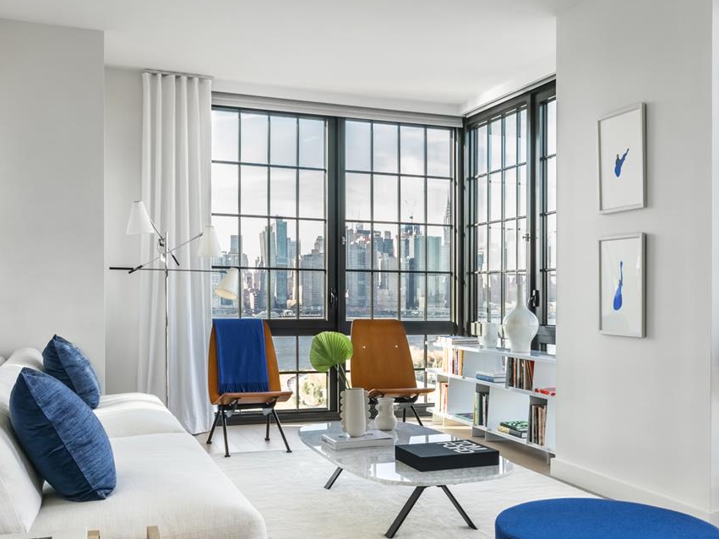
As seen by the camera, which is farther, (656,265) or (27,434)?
(656,265)

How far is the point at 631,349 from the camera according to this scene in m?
4.21

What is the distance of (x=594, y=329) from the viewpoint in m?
4.49

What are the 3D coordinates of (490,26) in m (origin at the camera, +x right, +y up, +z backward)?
(0.82, 1.52, -5.17)

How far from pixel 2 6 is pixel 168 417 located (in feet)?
8.54

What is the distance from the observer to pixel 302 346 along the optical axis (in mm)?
6946

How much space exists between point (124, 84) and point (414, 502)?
4.16m

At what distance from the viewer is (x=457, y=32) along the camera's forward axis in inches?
208

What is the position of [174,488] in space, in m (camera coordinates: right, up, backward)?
(-0.58, -0.69, -2.61)

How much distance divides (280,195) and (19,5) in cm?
263

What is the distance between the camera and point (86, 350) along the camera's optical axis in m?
5.17

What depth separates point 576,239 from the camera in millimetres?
4692

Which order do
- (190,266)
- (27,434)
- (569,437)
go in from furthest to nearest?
(190,266) > (569,437) > (27,434)

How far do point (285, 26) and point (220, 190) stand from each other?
1.91m

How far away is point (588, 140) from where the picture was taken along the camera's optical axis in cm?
462

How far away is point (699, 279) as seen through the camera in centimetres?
379

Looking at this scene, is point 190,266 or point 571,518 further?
point 190,266

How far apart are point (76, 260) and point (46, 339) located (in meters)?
0.51

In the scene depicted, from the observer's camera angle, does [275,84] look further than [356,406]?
Yes

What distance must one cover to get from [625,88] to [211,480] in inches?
116

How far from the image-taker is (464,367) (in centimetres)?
644

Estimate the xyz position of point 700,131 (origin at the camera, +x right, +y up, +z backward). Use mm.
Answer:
(1589, 642, -3795)

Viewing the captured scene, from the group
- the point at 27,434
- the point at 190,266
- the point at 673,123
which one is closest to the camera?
the point at 27,434
